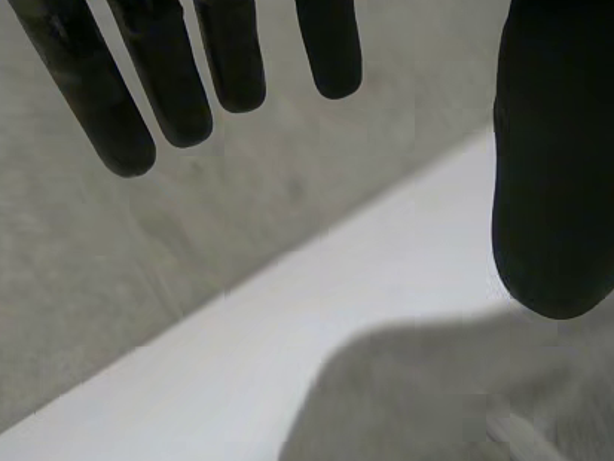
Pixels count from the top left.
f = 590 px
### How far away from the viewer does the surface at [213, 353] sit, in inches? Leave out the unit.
23.0

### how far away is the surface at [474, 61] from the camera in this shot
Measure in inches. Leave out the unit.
37.0

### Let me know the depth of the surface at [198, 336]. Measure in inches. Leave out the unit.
25.1

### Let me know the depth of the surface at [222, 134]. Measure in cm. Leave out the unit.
71.5

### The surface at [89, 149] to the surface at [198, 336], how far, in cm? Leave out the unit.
23.5

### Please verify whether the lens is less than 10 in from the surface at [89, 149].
No

